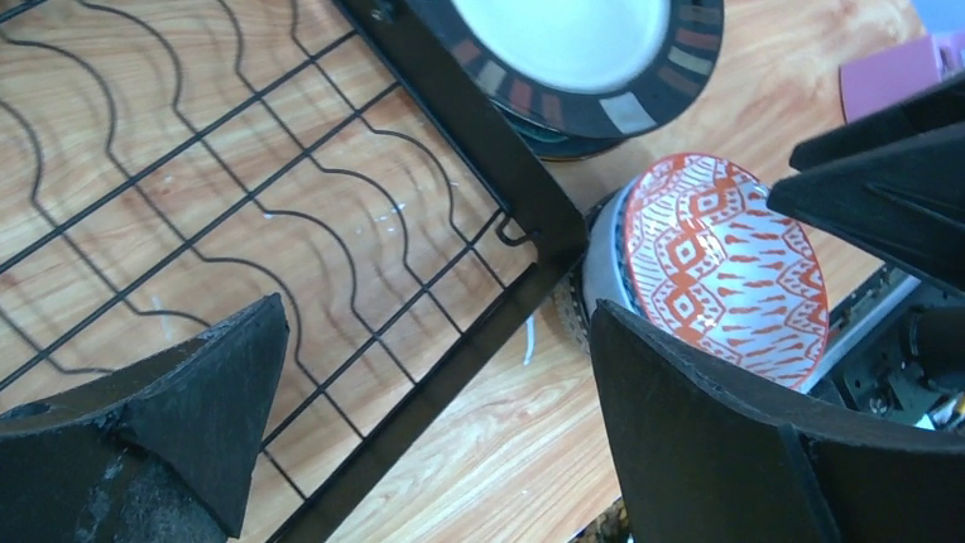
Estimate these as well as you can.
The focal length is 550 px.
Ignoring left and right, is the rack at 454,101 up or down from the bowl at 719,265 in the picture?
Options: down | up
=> up
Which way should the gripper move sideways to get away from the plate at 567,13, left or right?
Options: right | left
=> left
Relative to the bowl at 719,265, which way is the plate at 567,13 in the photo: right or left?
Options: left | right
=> left
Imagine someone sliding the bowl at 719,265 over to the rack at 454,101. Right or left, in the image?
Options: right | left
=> left
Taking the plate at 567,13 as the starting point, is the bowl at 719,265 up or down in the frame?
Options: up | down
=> down
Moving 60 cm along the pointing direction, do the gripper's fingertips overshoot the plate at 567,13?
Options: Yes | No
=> Yes
